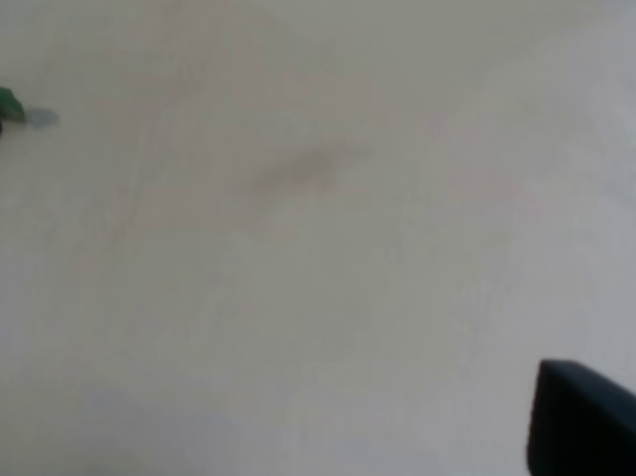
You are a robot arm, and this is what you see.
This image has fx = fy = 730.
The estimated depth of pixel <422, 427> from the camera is 0.368 metres.
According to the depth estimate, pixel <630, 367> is 0.391 metres from the camera.
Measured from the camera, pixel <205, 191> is 0.453 metres away.
